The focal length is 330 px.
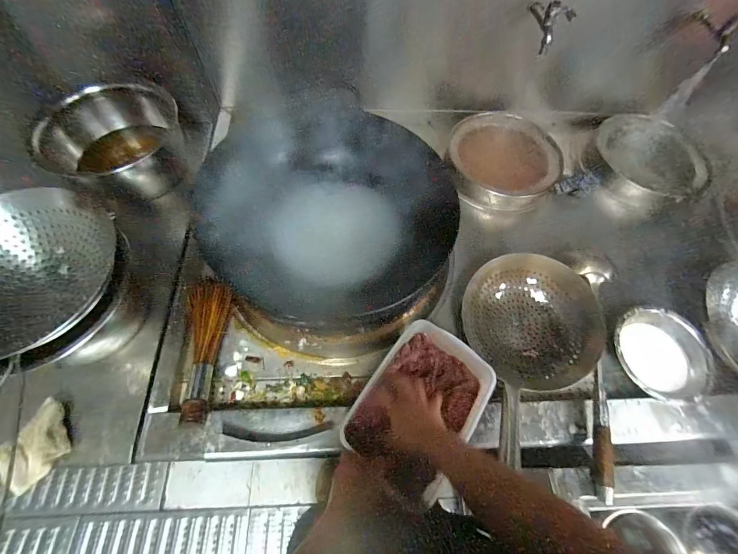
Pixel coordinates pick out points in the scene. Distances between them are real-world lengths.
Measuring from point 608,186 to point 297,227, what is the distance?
0.826m

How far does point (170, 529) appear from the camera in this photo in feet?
3.612

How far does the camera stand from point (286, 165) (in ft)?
2.177

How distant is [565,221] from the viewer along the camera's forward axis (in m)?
0.882

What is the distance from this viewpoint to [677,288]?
2.346 feet

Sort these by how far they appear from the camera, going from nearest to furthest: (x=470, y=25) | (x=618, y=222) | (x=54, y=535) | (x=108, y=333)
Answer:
1. (x=108, y=333)
2. (x=618, y=222)
3. (x=470, y=25)
4. (x=54, y=535)

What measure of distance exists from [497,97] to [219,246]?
941 mm

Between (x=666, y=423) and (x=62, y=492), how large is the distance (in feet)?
5.641

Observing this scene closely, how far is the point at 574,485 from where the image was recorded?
0.560 meters

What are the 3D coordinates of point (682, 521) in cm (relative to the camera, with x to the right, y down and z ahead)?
(58.3, 45.4, 61.9)

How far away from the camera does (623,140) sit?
923 mm

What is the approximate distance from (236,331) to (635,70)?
1.341 m

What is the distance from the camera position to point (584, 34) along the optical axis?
105.6 cm

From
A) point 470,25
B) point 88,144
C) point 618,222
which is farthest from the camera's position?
point 470,25

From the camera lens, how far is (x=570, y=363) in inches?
25.93

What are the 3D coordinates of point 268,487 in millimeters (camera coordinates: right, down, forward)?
(-350, 737, 1168)

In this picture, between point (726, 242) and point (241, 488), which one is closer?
point (726, 242)

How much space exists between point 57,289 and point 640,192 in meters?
1.253

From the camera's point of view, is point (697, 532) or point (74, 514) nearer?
point (697, 532)

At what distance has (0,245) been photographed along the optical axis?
21.86 inches

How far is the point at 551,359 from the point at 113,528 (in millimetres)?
1442

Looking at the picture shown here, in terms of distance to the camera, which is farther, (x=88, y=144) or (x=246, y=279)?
(x=88, y=144)

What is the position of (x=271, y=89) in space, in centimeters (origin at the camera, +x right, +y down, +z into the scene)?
(-28.7, -55.0, 97.9)
